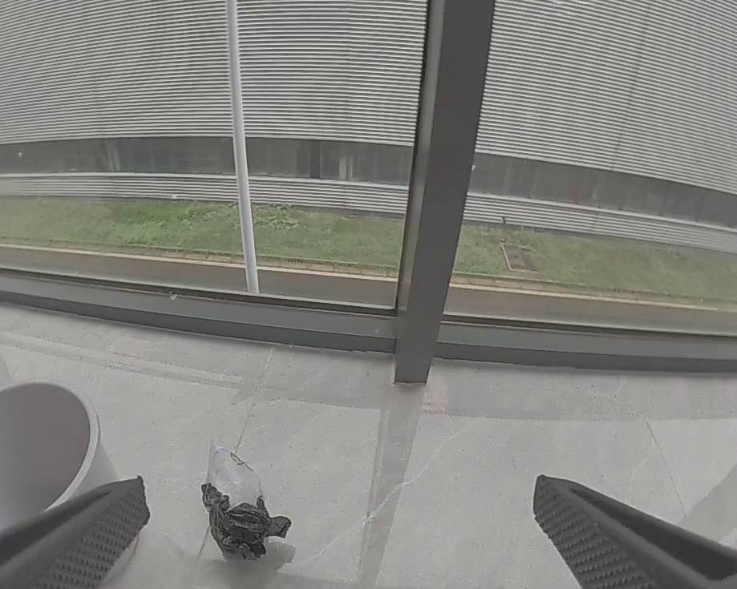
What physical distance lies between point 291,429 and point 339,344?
0.22 m

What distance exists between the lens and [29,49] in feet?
1.95

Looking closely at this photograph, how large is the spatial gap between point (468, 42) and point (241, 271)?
2.095 feet

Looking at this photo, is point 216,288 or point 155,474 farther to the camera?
point 216,288

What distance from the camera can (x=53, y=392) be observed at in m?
0.45

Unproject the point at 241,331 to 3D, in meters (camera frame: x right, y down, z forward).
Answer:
(-0.274, 0.082, 0.881)

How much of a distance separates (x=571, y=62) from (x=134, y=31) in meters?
0.77

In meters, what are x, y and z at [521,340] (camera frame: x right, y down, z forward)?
(0.329, 0.101, 0.876)

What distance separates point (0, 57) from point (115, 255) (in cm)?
52.3

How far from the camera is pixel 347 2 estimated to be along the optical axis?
0.57 metres

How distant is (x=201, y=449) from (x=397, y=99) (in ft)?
2.25

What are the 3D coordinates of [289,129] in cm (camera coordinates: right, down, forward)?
(-13.7, -29.2, 70.0)

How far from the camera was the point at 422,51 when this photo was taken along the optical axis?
61.7 cm

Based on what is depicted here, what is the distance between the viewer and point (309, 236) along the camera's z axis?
2.708 ft

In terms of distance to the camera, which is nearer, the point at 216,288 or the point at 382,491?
the point at 382,491

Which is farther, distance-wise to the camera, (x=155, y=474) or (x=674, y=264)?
(x=674, y=264)

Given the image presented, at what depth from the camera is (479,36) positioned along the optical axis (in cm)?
46.5

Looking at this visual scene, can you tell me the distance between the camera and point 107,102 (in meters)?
0.67

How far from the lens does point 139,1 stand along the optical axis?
1.843 ft

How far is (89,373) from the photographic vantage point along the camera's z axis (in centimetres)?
76.2

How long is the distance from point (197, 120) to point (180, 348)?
477 mm
